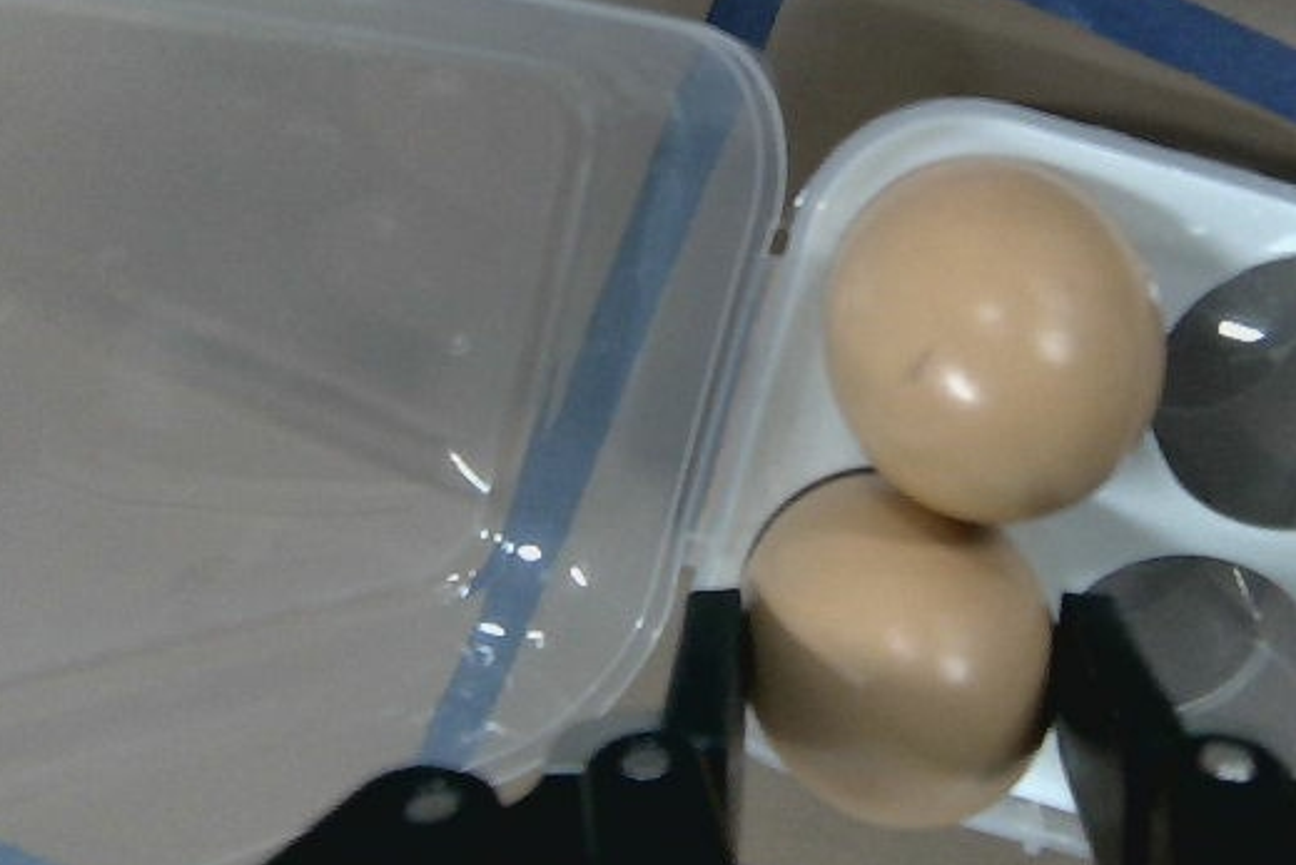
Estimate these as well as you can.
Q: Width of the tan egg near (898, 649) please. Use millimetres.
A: ~41 millimetres.
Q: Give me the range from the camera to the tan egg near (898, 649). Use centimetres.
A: ~13.6 centimetres.
